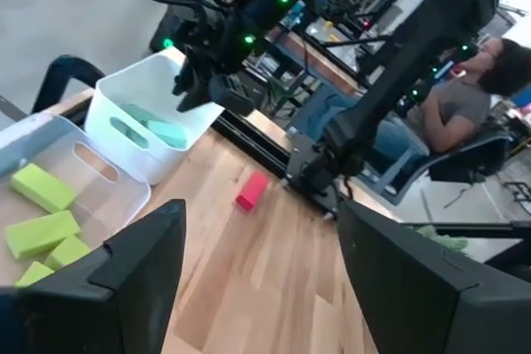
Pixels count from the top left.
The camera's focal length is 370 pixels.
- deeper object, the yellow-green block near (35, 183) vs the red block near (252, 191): The red block
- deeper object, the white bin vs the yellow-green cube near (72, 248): The white bin
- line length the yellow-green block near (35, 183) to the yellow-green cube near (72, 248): 8.9 cm
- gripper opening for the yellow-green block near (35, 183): 3.0 cm
